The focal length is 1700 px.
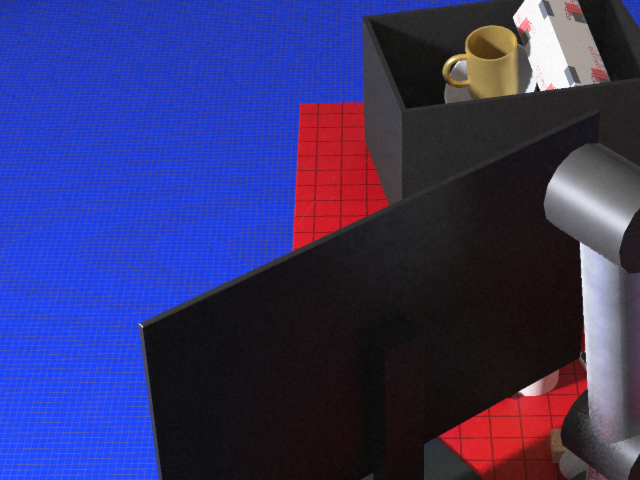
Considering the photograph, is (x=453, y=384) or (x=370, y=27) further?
(x=370, y=27)

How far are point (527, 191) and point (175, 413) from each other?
0.469 metres

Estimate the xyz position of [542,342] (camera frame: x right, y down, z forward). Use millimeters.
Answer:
(267, 123, 2040)

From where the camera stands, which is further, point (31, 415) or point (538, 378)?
point (31, 415)

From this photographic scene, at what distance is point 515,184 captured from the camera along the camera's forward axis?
1855mm

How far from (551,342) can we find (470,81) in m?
0.546

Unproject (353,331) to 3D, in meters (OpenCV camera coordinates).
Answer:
(0.036, 0.098, 1.812)

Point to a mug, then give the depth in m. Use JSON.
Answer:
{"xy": [488, 63], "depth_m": 2.408}

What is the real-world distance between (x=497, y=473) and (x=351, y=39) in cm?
268.3

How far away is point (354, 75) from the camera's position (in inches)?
175.75

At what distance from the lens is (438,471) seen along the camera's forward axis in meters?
2.050

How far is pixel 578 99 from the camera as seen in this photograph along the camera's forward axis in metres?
2.330

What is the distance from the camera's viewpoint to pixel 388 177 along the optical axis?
96.92 inches

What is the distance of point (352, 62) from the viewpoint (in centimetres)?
451.5

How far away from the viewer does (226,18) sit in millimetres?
4717

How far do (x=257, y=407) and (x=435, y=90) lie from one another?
3.060ft

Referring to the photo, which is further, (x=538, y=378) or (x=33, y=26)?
(x=33, y=26)

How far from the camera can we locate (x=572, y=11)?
244.6 centimetres
